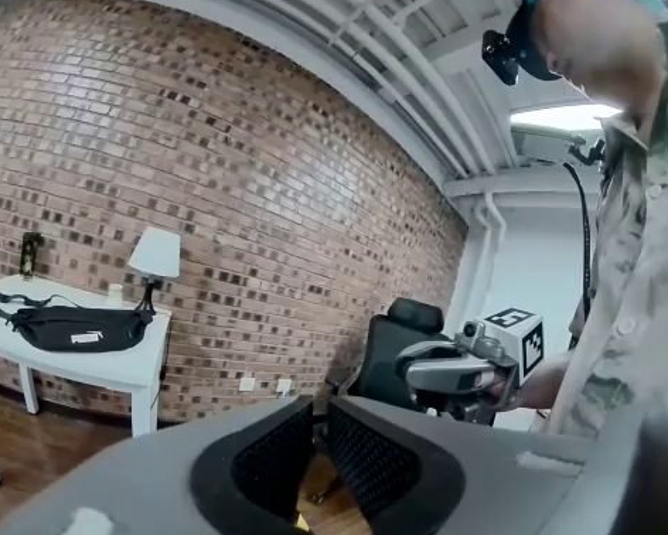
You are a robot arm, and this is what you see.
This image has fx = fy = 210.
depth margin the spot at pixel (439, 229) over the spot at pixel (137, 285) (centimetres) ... 142.6
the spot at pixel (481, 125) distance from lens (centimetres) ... 153.3
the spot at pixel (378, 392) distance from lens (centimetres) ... 115.0
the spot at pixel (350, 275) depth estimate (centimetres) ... 150.0
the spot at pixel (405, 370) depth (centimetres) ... 20.4
